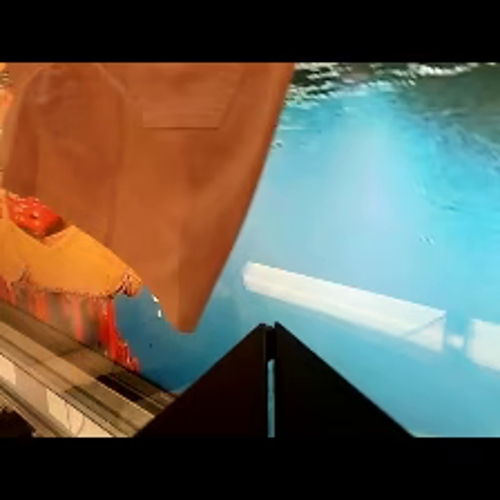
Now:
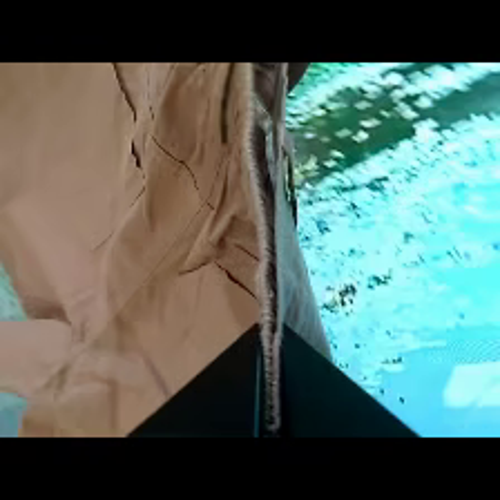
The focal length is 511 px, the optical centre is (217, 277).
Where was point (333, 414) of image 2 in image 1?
on the gripper
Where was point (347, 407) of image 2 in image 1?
on the gripper
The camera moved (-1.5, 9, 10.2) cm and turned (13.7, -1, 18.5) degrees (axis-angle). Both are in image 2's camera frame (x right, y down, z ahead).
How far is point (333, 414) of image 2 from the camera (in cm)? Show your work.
Same point in image 1: it moves with the camera, so can't triangulate
Depth by eye ≈ 10.4 cm
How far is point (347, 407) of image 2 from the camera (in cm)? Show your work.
Same point in image 1: it moves with the camera, so can't triangulate
Depth by eye ≈ 10.7 cm
